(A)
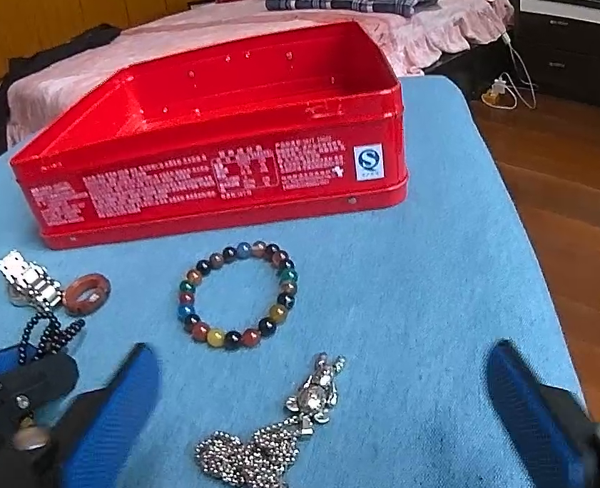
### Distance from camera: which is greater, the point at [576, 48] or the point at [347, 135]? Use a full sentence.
Given the point at [576, 48] and the point at [347, 135], the farther one from the lens is the point at [576, 48].

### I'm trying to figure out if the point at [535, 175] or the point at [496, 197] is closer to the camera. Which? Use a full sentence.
For the point at [535, 175] versus the point at [496, 197], closer to the camera is the point at [496, 197].

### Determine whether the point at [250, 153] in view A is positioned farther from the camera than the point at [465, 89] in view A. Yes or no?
no

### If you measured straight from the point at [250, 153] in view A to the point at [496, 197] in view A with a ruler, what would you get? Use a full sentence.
Measured point to point, the point at [250, 153] in view A and the point at [496, 197] in view A are 142 mm apart.

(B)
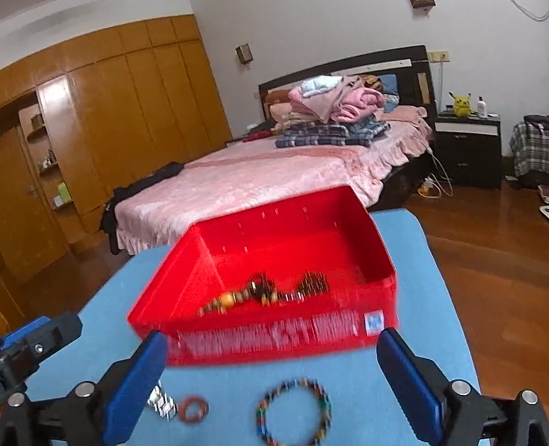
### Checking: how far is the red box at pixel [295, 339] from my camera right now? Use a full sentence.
In camera coordinates, the red box at pixel [295, 339] has a depth of 208 mm.

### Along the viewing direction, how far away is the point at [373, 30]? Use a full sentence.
The point at [373, 30] lies at roughly 1842 mm from the camera.

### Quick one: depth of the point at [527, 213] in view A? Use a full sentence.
The point at [527, 213] in view A lies at roughly 1048 mm from the camera.

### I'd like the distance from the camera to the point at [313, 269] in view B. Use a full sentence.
The point at [313, 269] in view B appears at a camera distance of 343 mm.

